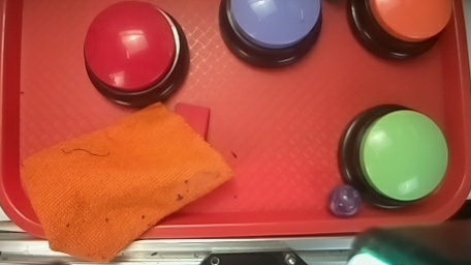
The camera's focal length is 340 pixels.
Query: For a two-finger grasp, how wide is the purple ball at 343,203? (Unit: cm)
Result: Around 2.5cm across.
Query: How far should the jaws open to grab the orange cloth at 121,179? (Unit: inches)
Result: It measures about 3.6in.
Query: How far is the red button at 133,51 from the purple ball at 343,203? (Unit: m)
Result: I'd say 0.204m.
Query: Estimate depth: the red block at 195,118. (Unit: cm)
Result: It's 28.4cm away.
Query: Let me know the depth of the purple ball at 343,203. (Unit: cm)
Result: I'd say 27.3cm.
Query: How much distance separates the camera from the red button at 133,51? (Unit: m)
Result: Looks like 0.259m.
